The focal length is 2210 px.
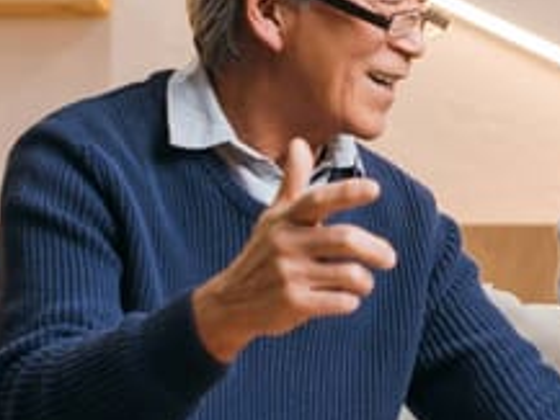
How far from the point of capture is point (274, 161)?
6.39 feet

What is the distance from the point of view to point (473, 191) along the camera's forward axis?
490 centimetres

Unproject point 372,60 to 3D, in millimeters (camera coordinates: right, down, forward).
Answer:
(80, -130, 1924)

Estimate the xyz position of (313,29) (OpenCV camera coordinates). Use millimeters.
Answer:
(29, -155, 1915)

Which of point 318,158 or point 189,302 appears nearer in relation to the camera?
point 189,302

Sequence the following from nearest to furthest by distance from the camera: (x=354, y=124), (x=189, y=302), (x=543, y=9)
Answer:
(x=189, y=302) → (x=354, y=124) → (x=543, y=9)

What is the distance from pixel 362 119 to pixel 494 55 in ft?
9.97

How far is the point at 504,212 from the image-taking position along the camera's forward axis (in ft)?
16.1

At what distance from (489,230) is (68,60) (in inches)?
42.8

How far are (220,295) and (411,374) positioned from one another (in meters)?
0.60

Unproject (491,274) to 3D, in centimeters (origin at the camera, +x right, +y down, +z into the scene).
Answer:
(42, 13, 442)

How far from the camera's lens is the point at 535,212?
4906 millimetres

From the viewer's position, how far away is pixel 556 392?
2.02 meters

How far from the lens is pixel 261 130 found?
1945 millimetres

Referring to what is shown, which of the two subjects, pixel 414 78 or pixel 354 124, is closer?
pixel 354 124

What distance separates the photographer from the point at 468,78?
4906mm

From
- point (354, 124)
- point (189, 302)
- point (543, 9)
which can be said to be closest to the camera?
point (189, 302)

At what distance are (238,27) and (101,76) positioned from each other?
3001 mm

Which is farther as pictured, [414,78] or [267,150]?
[414,78]

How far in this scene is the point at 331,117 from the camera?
192 centimetres

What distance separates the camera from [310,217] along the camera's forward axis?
1.42m

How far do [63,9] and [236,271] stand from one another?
3.42 meters

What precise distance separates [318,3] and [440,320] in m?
0.33
